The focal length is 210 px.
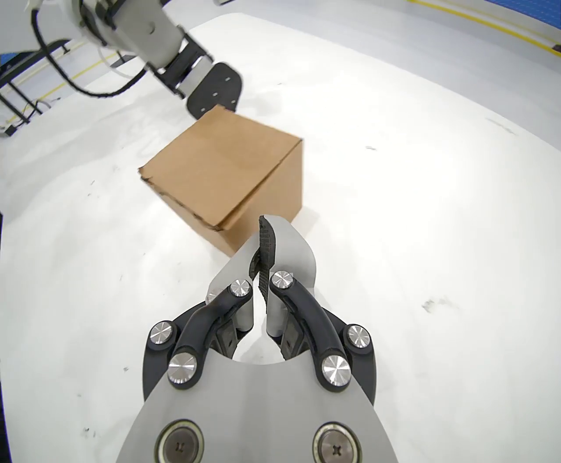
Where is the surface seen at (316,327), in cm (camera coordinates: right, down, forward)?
(1.6, 3.2, 6.8)

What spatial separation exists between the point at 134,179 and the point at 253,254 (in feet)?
0.79

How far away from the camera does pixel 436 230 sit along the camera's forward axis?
0.554 ft

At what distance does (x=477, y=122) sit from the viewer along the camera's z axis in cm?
20.9

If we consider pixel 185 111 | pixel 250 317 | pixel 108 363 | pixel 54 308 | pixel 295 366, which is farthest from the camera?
pixel 185 111

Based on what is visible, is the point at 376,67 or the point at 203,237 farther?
the point at 376,67

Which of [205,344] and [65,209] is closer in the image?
[205,344]

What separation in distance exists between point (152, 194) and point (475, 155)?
1.157 feet

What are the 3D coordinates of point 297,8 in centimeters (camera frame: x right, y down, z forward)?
(33.3, -230.6, 201.9)

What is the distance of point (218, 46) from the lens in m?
0.40

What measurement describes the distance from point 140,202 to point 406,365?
0.29m

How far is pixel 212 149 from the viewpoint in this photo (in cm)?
14.5

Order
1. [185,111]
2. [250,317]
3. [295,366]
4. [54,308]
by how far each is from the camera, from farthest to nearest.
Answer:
[185,111], [54,308], [250,317], [295,366]

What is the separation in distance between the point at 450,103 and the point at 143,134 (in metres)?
0.41

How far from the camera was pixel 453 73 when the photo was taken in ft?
3.98

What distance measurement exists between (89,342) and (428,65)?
2068 millimetres

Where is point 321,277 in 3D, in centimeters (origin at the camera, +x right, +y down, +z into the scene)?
(4.4, 4.1, 17.0)

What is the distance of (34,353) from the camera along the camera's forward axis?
187mm

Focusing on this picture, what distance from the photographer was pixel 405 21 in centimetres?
158.8

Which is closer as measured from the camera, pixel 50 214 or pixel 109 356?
pixel 109 356

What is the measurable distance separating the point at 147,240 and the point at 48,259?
0.426ft

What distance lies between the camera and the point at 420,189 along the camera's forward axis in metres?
0.19

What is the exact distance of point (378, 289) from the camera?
158 mm
